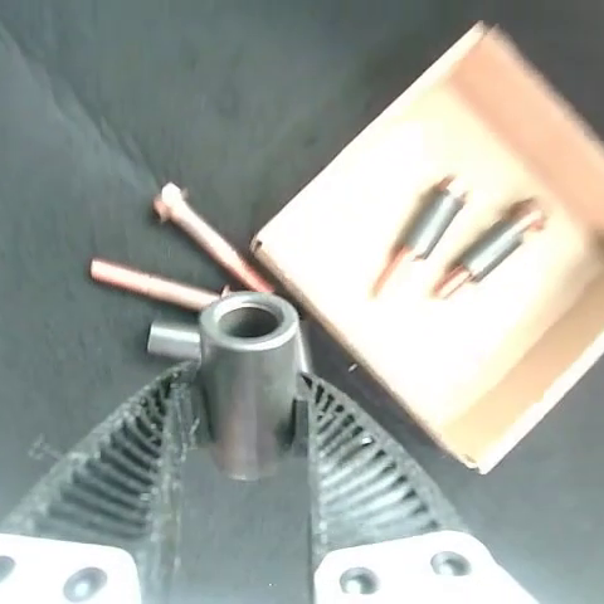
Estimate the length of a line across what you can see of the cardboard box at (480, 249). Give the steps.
Physical size: about 15.7 cm
Endpoints: (363, 130), (593, 362)
Size in the image = sqrt((593 - 363)^2 + (362 - 130)^2) = 327 px
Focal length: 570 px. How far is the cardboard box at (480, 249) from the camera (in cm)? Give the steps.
Distance from the camera = focal length * physical size / size in the image = 570 * 15.7 / 327 = 27.4 cm
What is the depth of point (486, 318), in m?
0.30
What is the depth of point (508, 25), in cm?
31.6
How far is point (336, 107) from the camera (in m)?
0.32
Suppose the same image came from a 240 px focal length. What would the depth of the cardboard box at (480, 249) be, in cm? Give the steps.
Distance from the camera = focal length * physical size / size in the image = 240 * 15.7 / 327 = 11.5 cm
